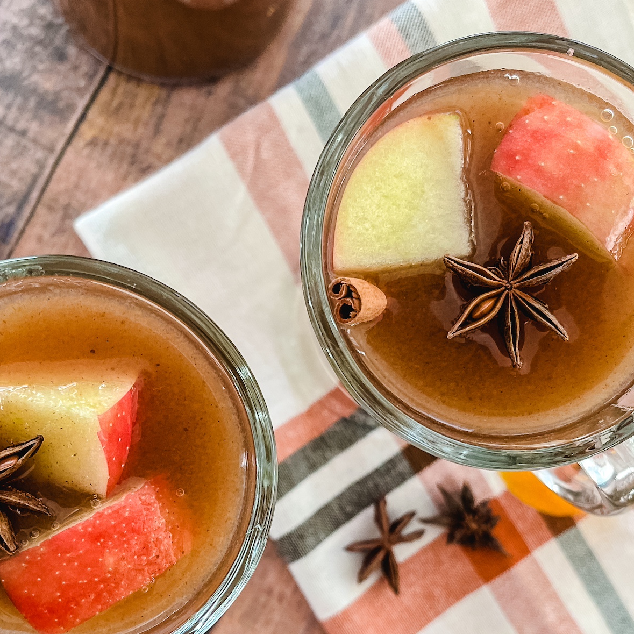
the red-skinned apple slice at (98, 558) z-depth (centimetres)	25.2
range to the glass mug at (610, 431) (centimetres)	27.3
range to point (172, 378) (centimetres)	26.5
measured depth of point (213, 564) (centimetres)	26.8
